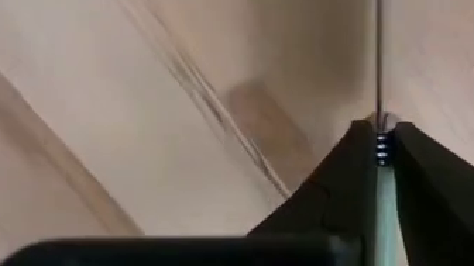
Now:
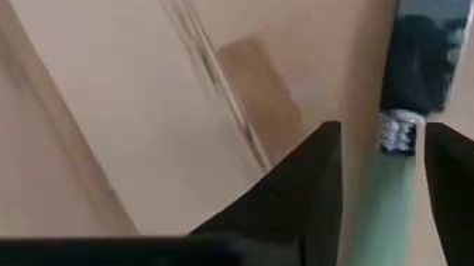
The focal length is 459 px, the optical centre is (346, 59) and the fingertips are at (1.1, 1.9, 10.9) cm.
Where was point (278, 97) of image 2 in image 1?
[284, 127]
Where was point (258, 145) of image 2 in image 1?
[271, 171]
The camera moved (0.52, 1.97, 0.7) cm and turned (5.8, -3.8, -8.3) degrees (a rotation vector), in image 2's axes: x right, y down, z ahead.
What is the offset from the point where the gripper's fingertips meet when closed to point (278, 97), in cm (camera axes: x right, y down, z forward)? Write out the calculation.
Match in image 1: (284, 127)
Lens distortion: small
Corrected for the turn = (284, 127) rotated by (-5.8, 3.8, 8.3) degrees = (301, 167)
Disparity in y = 167 - 97 = 70 px
Pixels from centre = 167 - 59 = 108 px
Depth = (focal length * move down - pixels from centre * move ahead) / disparity = (459 * 1.97 - 108 * 0.7) / 70 = (904.23 - 75.6) / 70 = 828.63 / 70 = 11.8 cm
Right of the camera = (x - centre x) * depth / focal length = (278 - 346) * 11.8 / 459 = -1.7 cm
Down from the camera = (y - centre y) * depth / focal length = (97 - 59) * 11.8 / 459 = 1.0 cm
From the fingertips = (right, down, depth) - fingertips = (-1.7, 1.0, 11.8) - (1.1, 1.9, 10.9) = (-2.8, -0.9, 0.9) cm
Between the fingers? maybe
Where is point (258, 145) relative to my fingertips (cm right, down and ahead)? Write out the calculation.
Match in image 1: (271, 171)
Lens distortion: small
Corrected for the turn = (271, 171) rotated by (-5.8, 3.8, 8.3) degrees = (281, 210)
Disparity in y = 210 - 145 = 65 px
Pixels from centre = 210 - 59 = 151 px
Depth = (focal length * move down - pixels from centre * move ahead) / disparity = (459 * 1.97 - 151 * 0.7) / 65 = (904.23 - 105.7) / 65 = 798.53 / 65 = 12.3 cm
Right of the camera = (x - centre x) * depth / focal length = (258 - 346) * 12.3 / 459 = -2.4 cm
Down from the camera = (y - centre y) * depth / focal length = (145 - 59) * 12.3 / 459 = 2.3 cm
From the fingertips = (right, down, depth) - fingertips = (-2.4, 2.3, 12.3) - (1.1, 1.9, 10.9) = (-3.5, 0.4, 1.4) cm
Between the fingers? maybe
